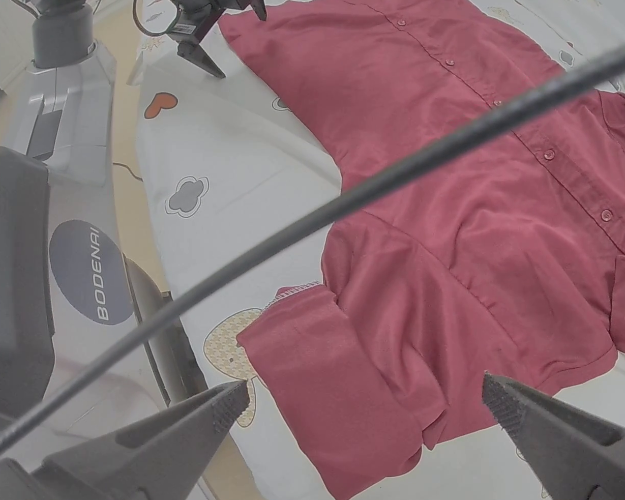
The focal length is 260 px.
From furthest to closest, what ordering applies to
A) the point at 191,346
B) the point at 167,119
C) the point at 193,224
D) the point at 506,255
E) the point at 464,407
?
the point at 167,119 → the point at 193,224 → the point at 191,346 → the point at 506,255 → the point at 464,407

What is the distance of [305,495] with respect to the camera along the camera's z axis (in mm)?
152

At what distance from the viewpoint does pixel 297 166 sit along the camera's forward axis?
0.240 m

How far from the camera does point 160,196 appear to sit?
252mm

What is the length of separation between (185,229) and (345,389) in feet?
0.630

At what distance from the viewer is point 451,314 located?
169 mm

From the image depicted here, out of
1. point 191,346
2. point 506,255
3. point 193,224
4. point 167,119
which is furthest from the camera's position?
point 167,119

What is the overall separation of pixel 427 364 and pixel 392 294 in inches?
2.24

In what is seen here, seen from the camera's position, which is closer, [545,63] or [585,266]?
[585,266]

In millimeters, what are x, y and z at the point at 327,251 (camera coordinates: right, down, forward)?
(11, 1, 186)

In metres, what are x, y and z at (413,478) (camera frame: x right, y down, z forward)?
(0.065, 0.169, 0.144)

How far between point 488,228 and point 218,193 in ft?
0.787

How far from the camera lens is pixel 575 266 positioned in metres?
0.165

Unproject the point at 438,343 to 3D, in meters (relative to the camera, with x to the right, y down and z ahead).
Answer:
(0.088, 0.067, 0.166)

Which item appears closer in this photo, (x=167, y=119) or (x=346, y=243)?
(x=346, y=243)

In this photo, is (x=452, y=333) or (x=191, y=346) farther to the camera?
(x=191, y=346)

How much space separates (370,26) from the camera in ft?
1.021

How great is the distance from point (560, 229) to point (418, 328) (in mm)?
178

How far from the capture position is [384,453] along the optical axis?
0.123m

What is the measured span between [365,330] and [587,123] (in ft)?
1.350

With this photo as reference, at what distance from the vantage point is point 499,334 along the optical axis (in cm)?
16.1

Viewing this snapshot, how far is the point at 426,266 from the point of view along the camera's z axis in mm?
179

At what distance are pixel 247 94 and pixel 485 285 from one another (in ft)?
1.034
